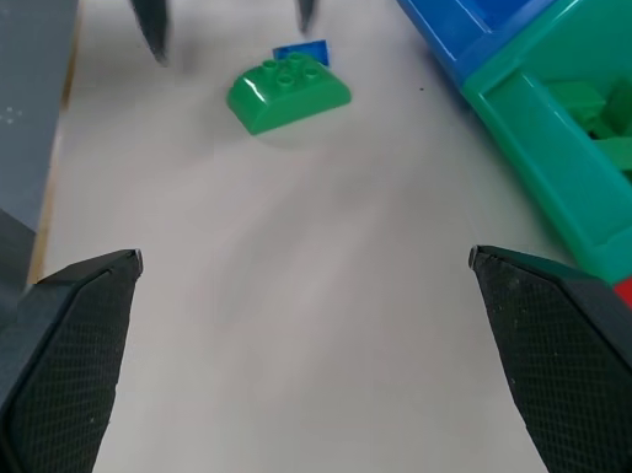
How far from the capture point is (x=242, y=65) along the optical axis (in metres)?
0.29

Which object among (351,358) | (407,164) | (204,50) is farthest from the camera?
(204,50)

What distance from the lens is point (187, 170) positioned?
0.765 feet

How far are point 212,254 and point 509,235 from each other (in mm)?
131

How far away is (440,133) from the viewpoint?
26.3 centimetres

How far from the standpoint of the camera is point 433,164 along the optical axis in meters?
0.25

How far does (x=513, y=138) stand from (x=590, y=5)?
0.212ft

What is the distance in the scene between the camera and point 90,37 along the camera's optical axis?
29.2 centimetres

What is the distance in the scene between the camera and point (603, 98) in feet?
0.83

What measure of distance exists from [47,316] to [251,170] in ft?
0.58

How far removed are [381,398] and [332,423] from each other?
0.02 m

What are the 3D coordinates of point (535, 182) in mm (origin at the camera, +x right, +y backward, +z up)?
(90, -205, 22)

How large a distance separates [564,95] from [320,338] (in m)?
0.16

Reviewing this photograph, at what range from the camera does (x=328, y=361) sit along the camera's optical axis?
0.18m

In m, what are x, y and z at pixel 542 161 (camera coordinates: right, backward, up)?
(0.094, -0.206, 0.031)

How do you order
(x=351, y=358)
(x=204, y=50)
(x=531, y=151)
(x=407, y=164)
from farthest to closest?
(x=204, y=50)
(x=407, y=164)
(x=531, y=151)
(x=351, y=358)

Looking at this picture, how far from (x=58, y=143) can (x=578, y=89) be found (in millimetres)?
254

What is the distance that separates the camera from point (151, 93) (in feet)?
0.87

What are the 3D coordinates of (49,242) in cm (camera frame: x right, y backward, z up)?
(-11.3, -19.9, -0.3)

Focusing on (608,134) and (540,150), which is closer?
(540,150)

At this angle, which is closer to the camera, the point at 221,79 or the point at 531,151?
the point at 531,151

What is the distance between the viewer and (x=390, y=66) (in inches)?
11.77

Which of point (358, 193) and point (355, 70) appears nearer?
point (358, 193)
